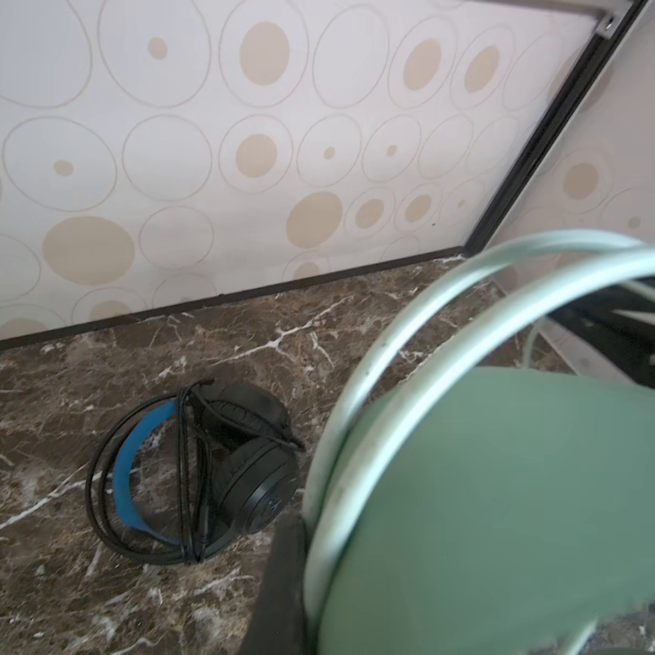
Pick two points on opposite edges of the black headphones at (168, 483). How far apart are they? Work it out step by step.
Real span: about 23.6 cm
Opposite edges: (91, 525), (289, 419)
Apparent span = sqrt((289 - 91)^2 + (525 - 419)^2) = 225 px
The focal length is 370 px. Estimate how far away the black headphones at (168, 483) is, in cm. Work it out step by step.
Distance = focal length * real span / apparent span = 370 * 23.6 / 225 = 38.8 cm
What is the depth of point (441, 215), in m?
0.747
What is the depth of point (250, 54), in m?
0.397
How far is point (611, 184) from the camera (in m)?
0.610
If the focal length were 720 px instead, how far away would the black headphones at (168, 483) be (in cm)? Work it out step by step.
Distance = focal length * real span / apparent span = 720 * 23.6 / 225 = 75.5 cm
